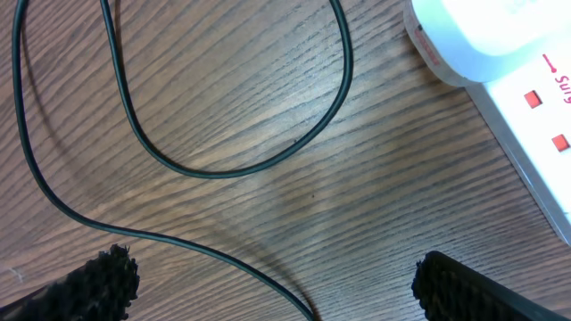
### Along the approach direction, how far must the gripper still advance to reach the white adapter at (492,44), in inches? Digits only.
1.2

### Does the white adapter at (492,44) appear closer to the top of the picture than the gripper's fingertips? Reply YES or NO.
YES

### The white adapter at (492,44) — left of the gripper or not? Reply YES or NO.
NO

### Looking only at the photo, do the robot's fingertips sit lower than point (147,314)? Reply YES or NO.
NO

